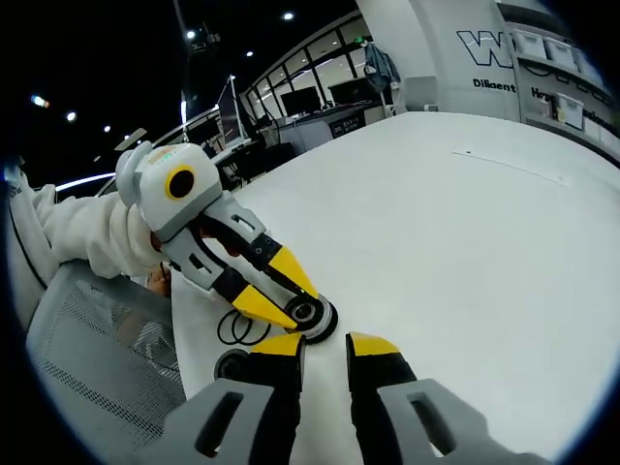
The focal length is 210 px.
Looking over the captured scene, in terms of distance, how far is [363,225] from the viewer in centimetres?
24.1

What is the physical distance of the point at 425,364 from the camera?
0.10 meters

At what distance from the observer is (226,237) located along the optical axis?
0.547 ft

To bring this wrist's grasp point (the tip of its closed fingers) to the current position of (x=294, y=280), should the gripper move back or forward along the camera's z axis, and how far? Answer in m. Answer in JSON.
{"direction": "forward", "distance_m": 0.025}

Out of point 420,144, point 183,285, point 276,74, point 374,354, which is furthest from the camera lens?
point 276,74

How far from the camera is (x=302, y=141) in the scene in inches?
85.80

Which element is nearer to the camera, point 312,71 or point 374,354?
point 374,354

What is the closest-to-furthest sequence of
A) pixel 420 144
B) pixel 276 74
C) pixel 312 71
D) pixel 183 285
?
pixel 183 285
pixel 420 144
pixel 312 71
pixel 276 74

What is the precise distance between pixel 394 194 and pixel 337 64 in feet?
12.62

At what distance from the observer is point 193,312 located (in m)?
0.21

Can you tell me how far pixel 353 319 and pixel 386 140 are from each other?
50.7cm

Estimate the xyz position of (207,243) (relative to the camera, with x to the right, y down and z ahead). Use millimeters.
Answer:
(-209, 11, 345)

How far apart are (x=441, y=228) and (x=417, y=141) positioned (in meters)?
0.35

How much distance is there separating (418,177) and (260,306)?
11.51 inches

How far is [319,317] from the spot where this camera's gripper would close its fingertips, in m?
0.02

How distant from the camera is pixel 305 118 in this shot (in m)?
2.07

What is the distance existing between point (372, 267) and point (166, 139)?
5.90m

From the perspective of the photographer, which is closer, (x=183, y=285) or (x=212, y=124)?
(x=183, y=285)

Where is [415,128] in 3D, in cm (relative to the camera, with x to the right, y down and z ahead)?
(31.1, -35.7, 54.8)

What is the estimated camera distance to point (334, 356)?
5.20 inches

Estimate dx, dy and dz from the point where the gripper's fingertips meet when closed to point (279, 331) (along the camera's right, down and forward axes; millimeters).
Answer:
(-38, 19, 36)

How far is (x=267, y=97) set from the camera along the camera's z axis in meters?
4.20

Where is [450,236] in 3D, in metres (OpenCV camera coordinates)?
(0.135, -0.001, 0.180)

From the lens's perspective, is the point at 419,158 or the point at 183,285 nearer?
the point at 183,285

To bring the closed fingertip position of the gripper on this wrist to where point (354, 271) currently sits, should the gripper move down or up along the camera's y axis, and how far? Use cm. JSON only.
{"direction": "up", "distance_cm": 3.0}

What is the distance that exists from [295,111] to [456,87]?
2.02m

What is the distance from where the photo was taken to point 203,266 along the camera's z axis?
0.458 feet
